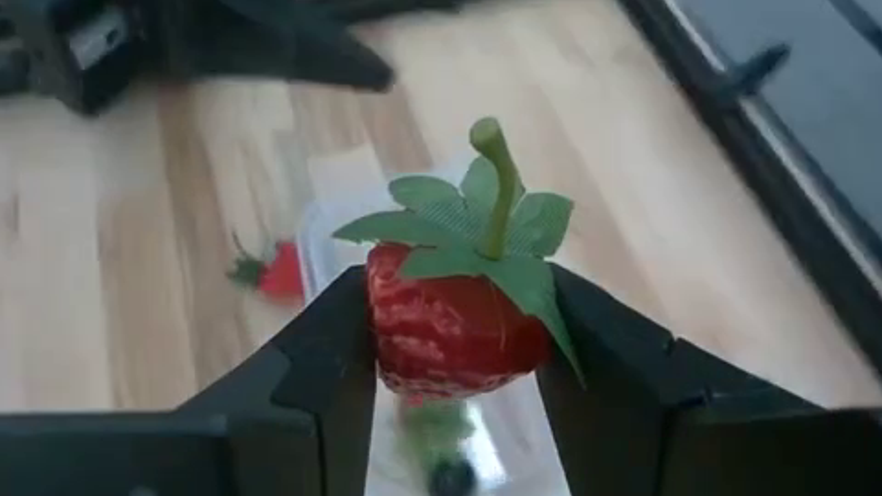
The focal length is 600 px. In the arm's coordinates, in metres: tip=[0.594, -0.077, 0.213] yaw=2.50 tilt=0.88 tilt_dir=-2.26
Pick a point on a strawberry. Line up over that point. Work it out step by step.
Strawberry: at (452, 316)
Where the gripper would land: (452, 285)
Gap right in the image ≈ -0.003 m
Gap up in the image ≈ -0.012 m
Image right, in the arm's axes = (cos(yaw), sin(yaw)) = (cos(2.50), sin(2.50)) = (-0.801, 0.598)
Image up, in the arm's axes = (-sin(yaw), cos(yaw)) = (-0.598, -0.801)
Move = gap right × image right + gap up × image up = -0.003 × (-0.801, 0.598) + (-0.012) × (-0.598, -0.801) = (0.010, 0.008) m
Target = tip + move = (0.594, -0.077) + (0.010, 0.008) = (0.604, -0.069) m
Distance to move = √(0.010² + 0.008²) = 0.013 m
Lined up to begin with (within 0.02 m)? 0.013 < 0.02, so yes
